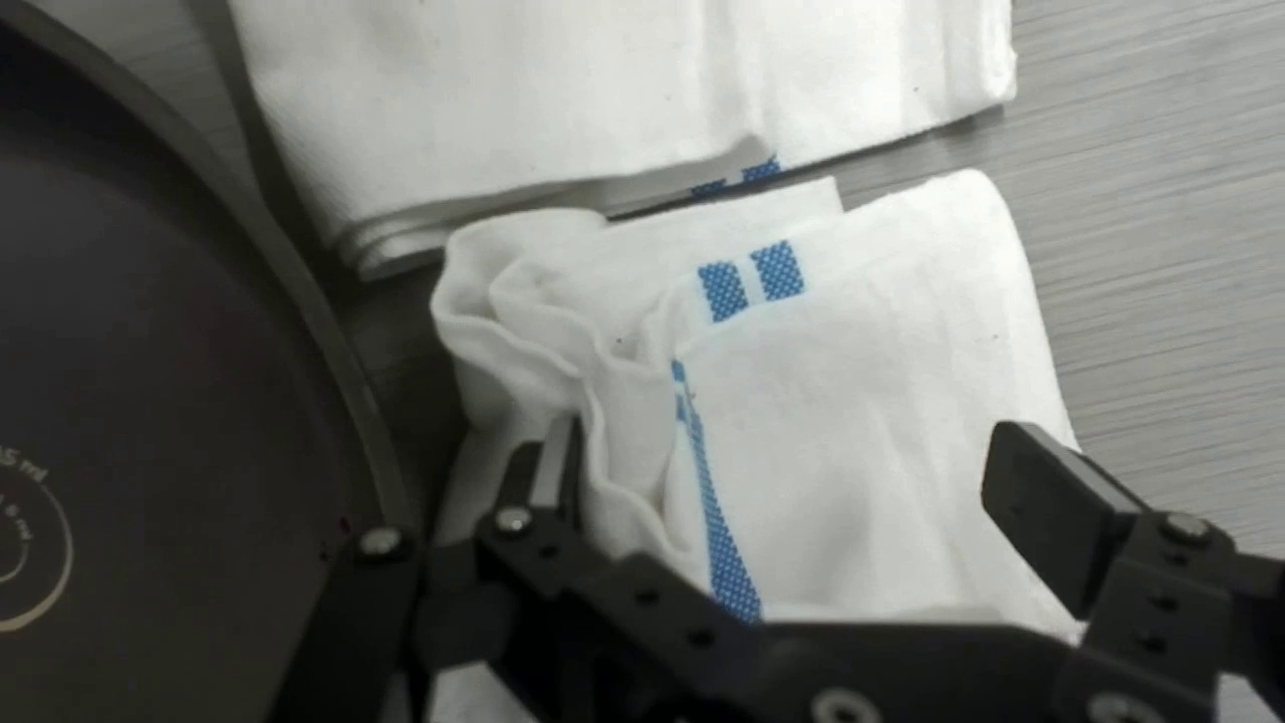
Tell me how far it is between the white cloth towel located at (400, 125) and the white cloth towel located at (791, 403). 11.8 centimetres
